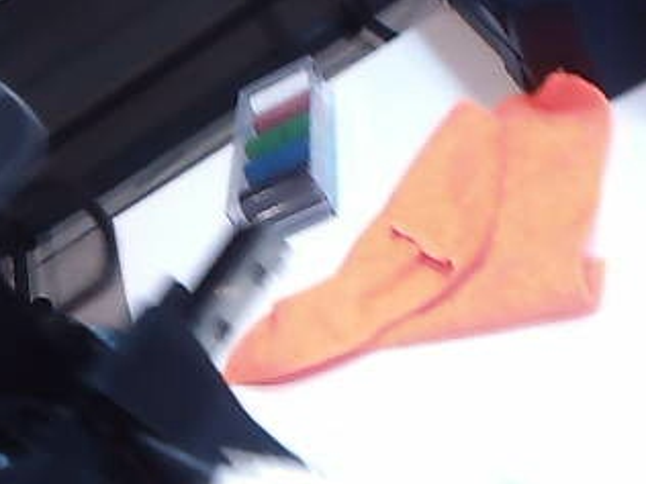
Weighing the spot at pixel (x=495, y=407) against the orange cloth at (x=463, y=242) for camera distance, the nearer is the spot at pixel (x=495, y=407).
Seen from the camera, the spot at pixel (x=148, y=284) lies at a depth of 30.2 inches.
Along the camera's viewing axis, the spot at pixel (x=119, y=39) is 106.6 inches out.
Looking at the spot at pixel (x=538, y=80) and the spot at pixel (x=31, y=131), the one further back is the spot at pixel (x=538, y=80).
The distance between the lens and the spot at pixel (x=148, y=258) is 31.6 inches.
